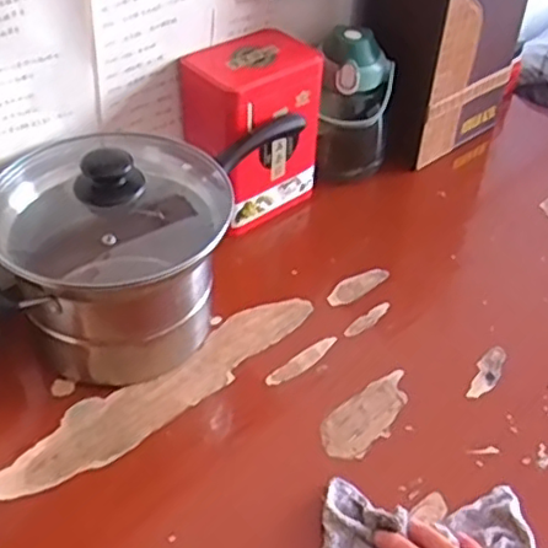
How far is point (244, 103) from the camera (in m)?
0.821
